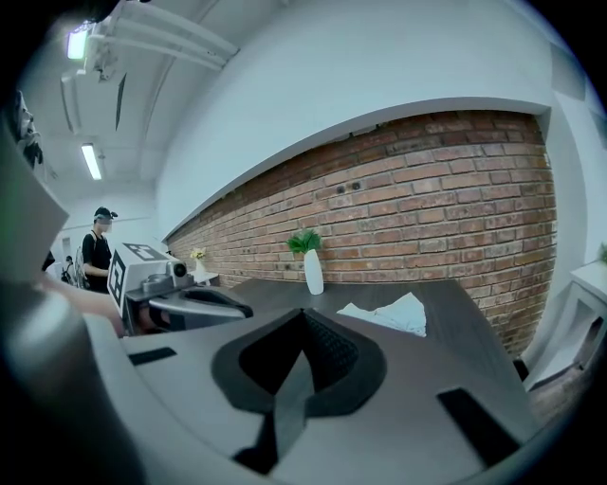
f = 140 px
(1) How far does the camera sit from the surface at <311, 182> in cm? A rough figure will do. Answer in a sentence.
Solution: From the viewpoint of this photo, the surface at <311, 182> is 69cm away.
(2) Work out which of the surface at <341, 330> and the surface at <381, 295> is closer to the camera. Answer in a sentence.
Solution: Looking at the surface at <341, 330> and the surface at <381, 295>, what sits nearer the lens is the surface at <341, 330>.
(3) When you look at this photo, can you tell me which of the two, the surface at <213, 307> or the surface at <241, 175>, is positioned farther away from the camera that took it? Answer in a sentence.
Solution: From the camera's viewpoint, the farther of the surface at <213, 307> and the surface at <241, 175> is the surface at <241, 175>.
